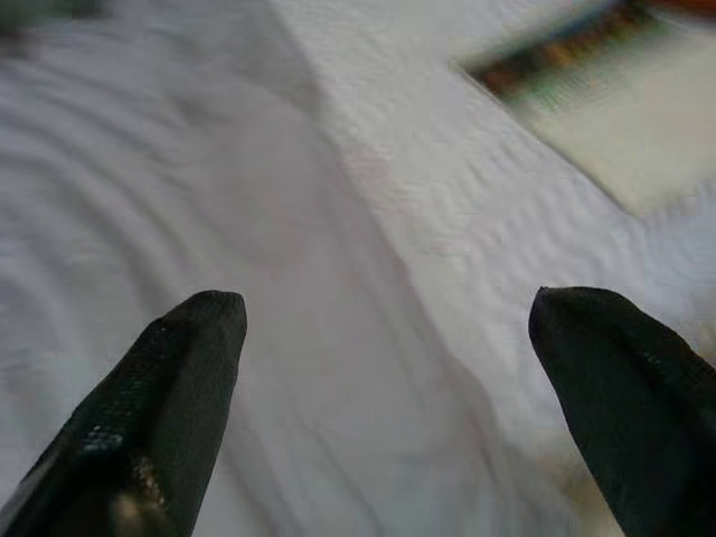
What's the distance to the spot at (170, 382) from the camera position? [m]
0.065 meters
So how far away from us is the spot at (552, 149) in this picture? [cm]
39.9 centimeters
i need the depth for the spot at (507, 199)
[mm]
379 millimeters
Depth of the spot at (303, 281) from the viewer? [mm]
316 millimeters
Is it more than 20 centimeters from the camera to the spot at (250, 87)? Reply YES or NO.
YES
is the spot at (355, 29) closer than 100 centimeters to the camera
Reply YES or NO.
YES
